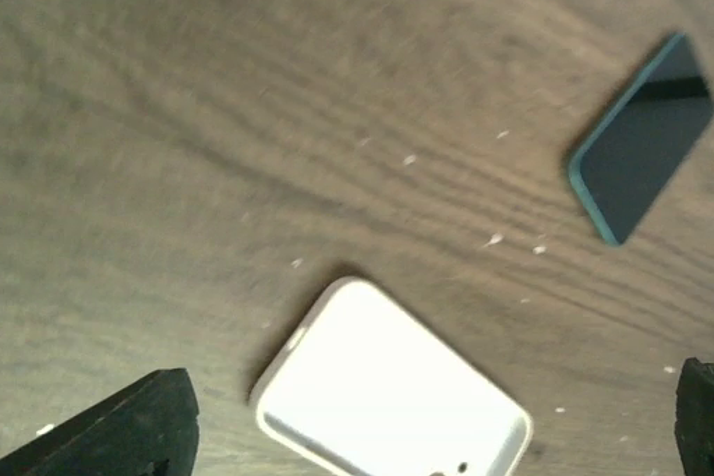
- the phone at pixel x=642, y=138 left/right of gripper: right
- TCP advance needed to reach the phone at pixel x=642, y=138: 260mm
